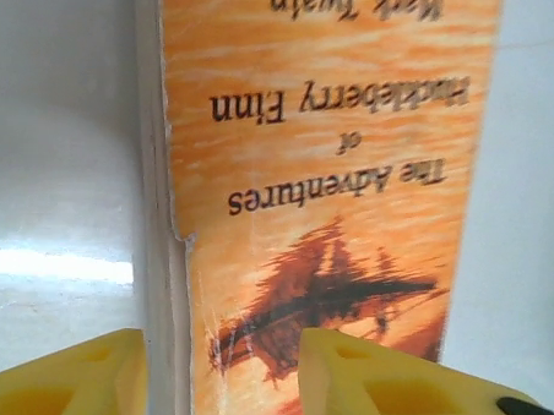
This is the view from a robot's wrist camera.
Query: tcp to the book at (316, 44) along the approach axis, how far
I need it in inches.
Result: 1.9 in
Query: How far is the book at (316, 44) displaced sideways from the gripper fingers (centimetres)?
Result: right: 2.2 cm
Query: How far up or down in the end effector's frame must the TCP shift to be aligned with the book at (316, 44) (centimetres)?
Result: up: 5.0 cm
